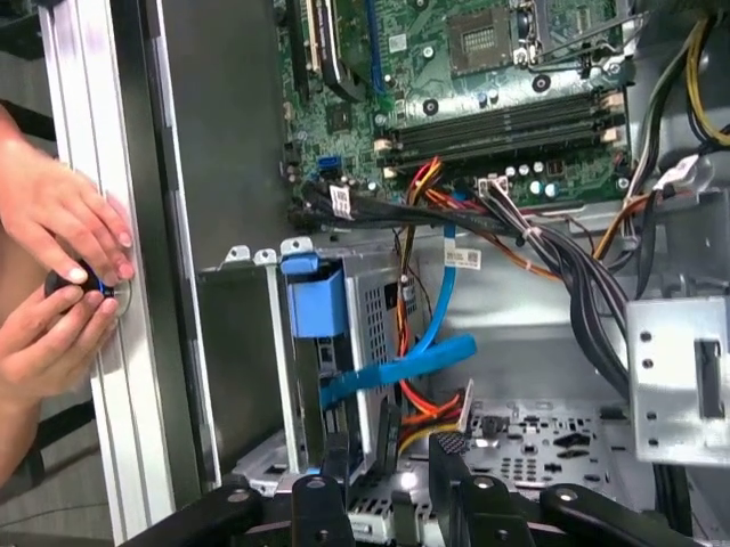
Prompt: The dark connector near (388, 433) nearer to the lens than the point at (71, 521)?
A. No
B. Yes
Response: B. Yes

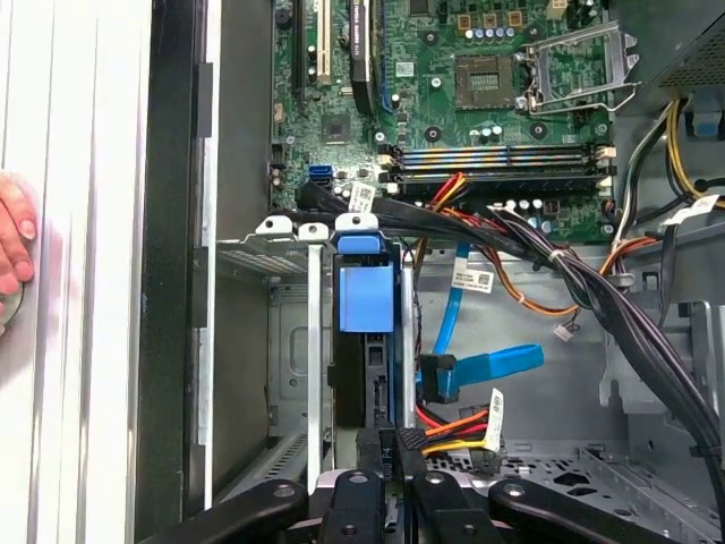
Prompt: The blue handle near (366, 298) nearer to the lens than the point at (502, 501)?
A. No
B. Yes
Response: A. No

